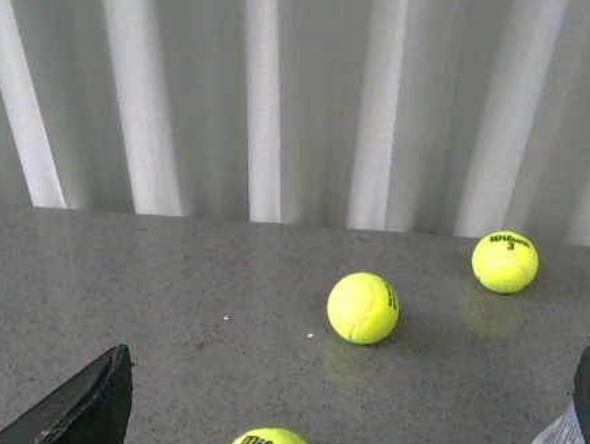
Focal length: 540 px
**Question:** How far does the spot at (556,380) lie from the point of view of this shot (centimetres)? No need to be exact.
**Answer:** Roughly 48 cm.

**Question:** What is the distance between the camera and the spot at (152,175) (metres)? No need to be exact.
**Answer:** I'd say 0.71 m.

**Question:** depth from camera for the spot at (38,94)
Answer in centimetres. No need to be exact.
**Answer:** Somewhere near 65 cm.

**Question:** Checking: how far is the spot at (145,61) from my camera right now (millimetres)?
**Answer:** It's about 629 mm away.

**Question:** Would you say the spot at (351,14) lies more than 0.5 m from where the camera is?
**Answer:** yes

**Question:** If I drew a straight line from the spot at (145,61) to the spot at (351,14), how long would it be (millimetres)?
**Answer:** Approximately 238 mm.

